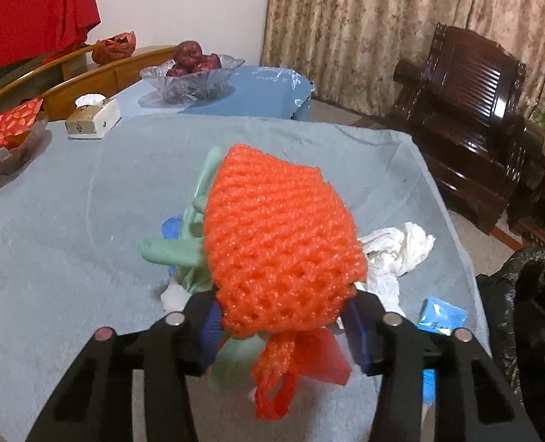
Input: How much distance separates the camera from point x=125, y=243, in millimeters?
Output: 239 mm
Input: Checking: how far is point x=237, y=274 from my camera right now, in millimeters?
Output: 95 mm
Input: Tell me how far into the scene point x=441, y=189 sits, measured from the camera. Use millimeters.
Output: 1105 mm
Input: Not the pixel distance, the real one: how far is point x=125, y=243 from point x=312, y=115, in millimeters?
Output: 1826 mm
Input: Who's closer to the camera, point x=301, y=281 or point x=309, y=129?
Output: Point x=301, y=281
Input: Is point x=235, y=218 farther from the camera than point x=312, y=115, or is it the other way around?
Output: Point x=312, y=115
